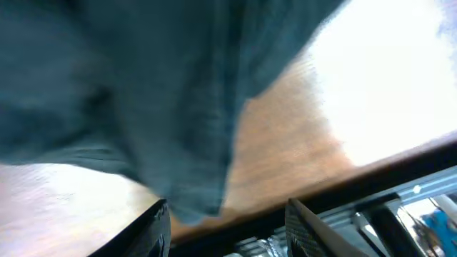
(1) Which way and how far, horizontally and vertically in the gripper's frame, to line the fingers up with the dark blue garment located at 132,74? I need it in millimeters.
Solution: Shift 49 mm left and 45 mm up.
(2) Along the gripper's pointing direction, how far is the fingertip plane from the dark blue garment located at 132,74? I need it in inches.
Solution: That'd be 1.9 in.
